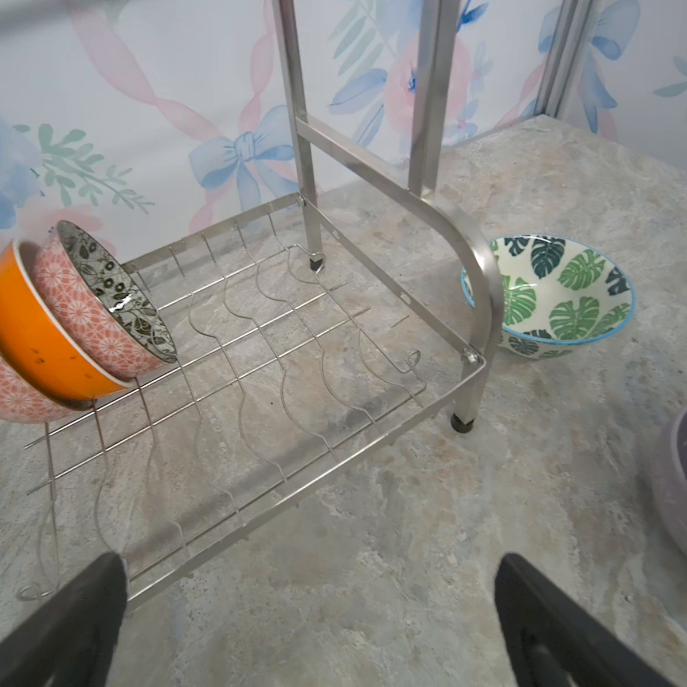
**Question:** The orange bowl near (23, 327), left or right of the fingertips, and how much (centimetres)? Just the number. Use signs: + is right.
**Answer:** -16.7

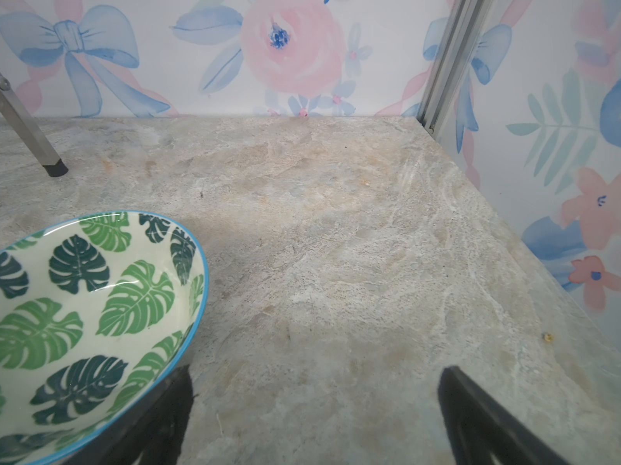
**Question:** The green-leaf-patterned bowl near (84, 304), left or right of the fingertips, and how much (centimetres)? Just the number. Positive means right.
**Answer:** -14.8

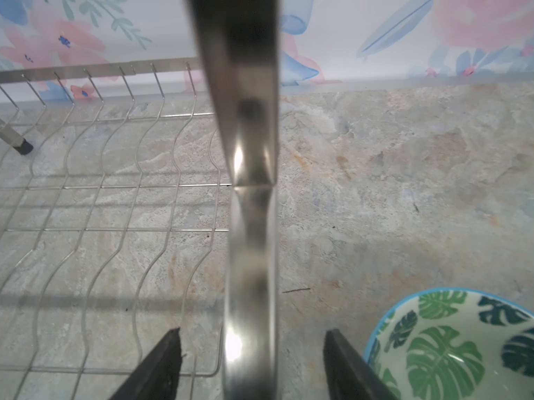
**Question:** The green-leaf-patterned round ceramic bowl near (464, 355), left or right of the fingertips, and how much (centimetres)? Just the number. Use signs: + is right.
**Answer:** 14.0

